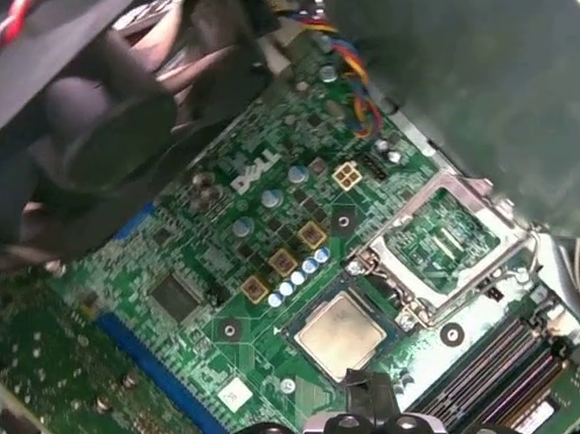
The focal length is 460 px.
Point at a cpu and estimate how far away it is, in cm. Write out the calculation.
Location: (342, 335)
Opposite edges: (315, 362), (369, 308)
Span in pixels = sqrt((369 - 315)^2 + (362 - 308)^2) = 76 px
Actual span: about 3.6 cm
Distance = focal length * actual span / span in pixels = 460 * 3.6 / 76 = 21.8 cm
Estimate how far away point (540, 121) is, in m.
0.12
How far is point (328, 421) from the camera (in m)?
0.11
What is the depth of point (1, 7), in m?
0.08
